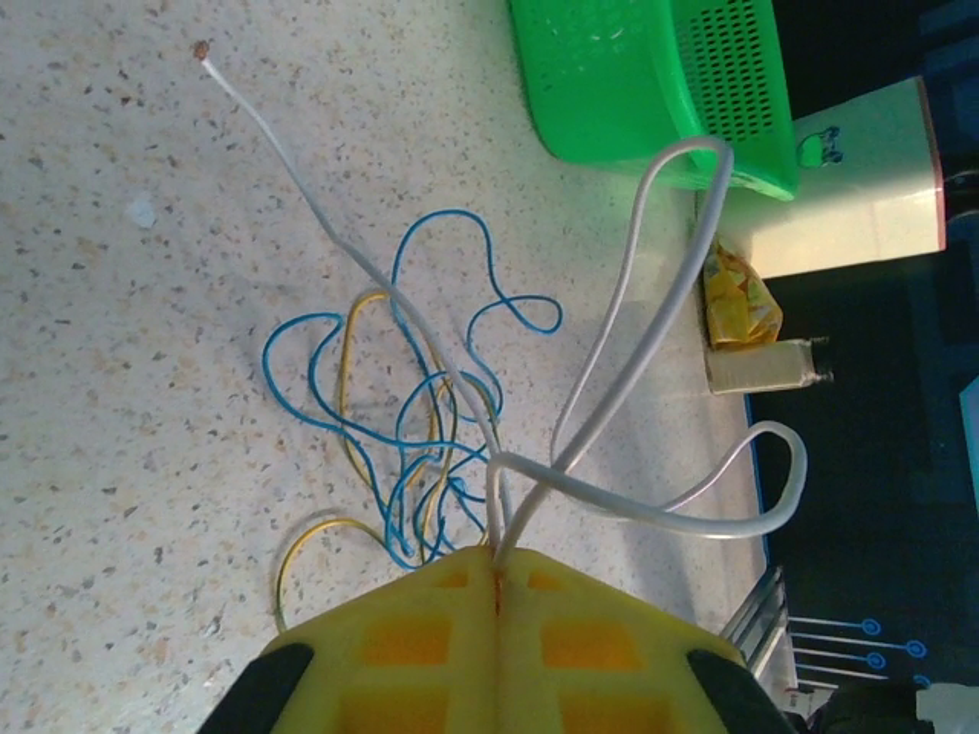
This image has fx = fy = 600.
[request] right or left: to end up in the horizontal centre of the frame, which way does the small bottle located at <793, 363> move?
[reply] left
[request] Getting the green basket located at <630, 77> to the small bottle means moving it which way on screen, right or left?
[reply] right
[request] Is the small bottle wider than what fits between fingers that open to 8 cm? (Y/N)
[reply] N.
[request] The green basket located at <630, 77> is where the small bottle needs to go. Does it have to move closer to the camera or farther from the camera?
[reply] closer
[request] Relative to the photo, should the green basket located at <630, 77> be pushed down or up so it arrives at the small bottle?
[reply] down
